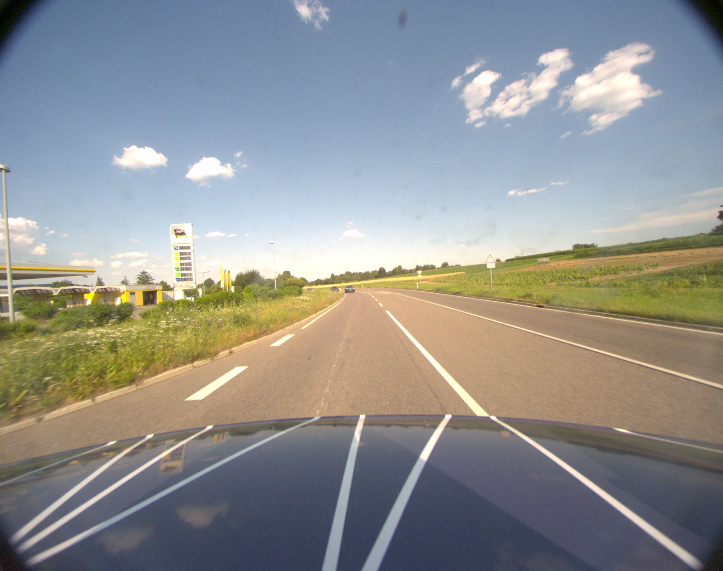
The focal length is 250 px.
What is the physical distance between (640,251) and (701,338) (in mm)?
75588

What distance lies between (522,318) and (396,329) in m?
5.16

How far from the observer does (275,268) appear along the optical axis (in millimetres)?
34093

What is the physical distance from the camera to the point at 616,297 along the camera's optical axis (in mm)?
12153

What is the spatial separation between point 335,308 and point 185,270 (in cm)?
1174

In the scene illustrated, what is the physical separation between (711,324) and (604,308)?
321 centimetres

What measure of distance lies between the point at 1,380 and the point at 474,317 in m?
12.2

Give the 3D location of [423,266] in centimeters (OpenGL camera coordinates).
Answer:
(1034, 370, -4340)

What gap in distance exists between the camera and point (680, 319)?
696 cm

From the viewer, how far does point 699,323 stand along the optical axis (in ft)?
21.6

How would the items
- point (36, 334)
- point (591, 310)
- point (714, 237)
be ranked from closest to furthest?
point (591, 310) → point (36, 334) → point (714, 237)

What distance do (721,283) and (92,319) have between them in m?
37.9

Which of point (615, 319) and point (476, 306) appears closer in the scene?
point (615, 319)

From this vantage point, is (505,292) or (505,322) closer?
(505,322)

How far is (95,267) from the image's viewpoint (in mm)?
30884

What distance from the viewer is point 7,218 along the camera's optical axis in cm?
1127

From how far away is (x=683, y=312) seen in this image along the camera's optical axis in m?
7.92

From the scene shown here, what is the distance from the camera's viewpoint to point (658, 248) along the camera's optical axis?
54.7 metres

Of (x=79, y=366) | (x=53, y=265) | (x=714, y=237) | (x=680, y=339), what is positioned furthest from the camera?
(x=714, y=237)

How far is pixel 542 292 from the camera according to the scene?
15527 millimetres

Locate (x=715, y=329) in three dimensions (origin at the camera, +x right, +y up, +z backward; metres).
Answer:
(8.63, -1.00, -6.21)

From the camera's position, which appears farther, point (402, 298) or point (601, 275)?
point (601, 275)

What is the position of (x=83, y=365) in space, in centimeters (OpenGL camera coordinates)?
(-478, -131, -434)
